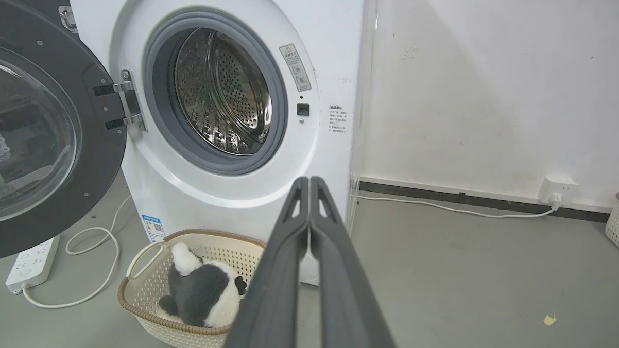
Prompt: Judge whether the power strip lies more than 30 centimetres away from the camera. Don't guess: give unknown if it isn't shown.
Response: yes

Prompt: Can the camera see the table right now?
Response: no

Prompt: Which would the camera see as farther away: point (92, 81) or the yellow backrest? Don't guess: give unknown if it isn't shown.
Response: unknown

